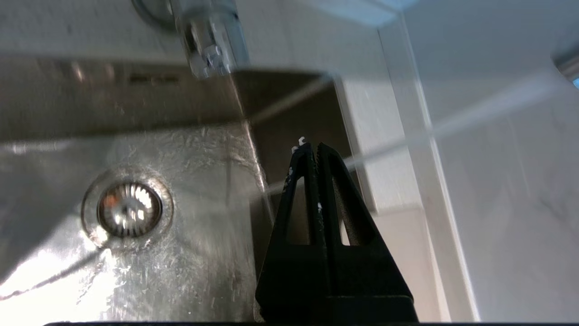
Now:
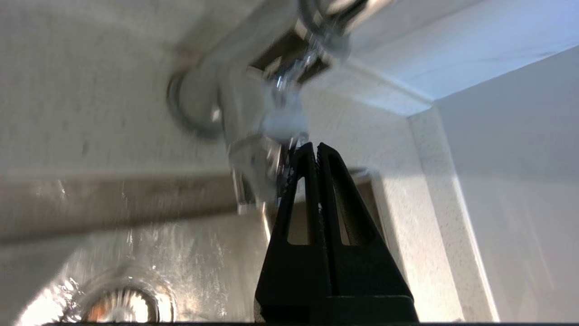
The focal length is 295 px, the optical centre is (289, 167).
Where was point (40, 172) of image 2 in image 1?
[36, 46]
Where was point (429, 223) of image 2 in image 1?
[395, 126]
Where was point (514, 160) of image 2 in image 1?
[469, 57]
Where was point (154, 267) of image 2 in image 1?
[151, 167]
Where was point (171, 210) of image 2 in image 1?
[158, 116]
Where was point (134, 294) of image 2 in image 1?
[138, 188]
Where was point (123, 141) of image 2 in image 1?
[98, 27]
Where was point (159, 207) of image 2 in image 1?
[146, 111]
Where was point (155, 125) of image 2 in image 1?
[123, 16]
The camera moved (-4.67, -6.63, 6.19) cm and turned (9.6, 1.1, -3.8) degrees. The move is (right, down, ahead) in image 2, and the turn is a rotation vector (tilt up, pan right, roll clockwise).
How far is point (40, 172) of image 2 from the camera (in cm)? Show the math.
Match in image 1: (36, 46)
Lens distortion: small
With the camera's turn undone = (36, 46) rotated by (-9.6, -1.1, 3.8) degrees = (47, 83)
Parallax in y = 83 - 172 = -89 px
Pixels from centre = 83 - 167 = -84 px
Depth = (focal length * move down - pixels from centre * move ahead) / parallax = (295 * (-6.63) - (-84) * 6.19) / (-89) = (-1955.85 - (-519.96)) / (-89) = -1435.89 / (-89) = 16.1 cm
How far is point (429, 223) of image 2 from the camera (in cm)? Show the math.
Match in image 1: (395, 126)
Lens distortion: small
With the camera's turn undone = (395, 126) rotated by (-9.6, -1.1, 3.8) degrees = (389, 183)
Parallax in x = 389 - 429 = -40 px
Pixels from centre = 389 - 289 = 100 px
Depth = (focal length * move right - pixels from centre * move ahead) / parallax = (295 * (-4.67) - 100 * 6.19) / (-40) = (-1377.65 - 619) / (-40) = -1996.65 / (-40) = 49.9 cm
